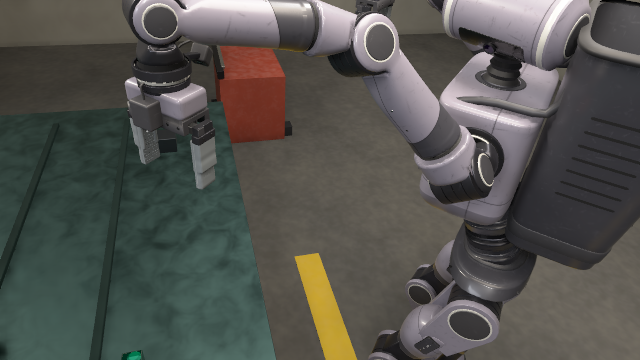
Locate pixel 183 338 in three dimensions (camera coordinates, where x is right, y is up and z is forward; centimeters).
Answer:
(-27.1, -31.5, 90.4)

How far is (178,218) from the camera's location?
1185 mm

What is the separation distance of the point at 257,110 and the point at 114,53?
77.70 inches

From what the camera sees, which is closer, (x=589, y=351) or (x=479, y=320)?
(x=479, y=320)

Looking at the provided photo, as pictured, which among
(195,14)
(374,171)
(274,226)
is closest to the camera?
(195,14)

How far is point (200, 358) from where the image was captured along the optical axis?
34.31 inches

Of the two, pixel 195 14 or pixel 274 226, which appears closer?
pixel 195 14

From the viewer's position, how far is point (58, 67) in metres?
3.75

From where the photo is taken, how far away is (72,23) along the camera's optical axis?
405.0 centimetres

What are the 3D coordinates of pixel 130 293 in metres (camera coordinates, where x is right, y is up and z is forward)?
(-0.410, -0.245, 0.984)

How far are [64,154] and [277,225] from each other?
117.1cm

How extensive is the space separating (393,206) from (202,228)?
5.126ft

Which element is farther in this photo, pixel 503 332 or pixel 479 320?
pixel 503 332

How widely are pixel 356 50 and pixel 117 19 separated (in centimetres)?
418.7

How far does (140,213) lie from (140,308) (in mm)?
313

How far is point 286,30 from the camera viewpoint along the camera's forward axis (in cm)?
56.8

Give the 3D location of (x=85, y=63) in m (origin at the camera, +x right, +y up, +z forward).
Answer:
(-1.980, 0.984, 3.842)

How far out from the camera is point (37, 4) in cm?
389.4

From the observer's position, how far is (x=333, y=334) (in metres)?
1.85

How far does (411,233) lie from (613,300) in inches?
37.75

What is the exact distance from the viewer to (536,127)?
0.80 meters

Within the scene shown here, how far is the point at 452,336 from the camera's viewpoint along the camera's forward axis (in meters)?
1.09

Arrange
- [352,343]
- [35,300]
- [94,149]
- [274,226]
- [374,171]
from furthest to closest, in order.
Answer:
[374,171] → [274,226] → [352,343] → [94,149] → [35,300]
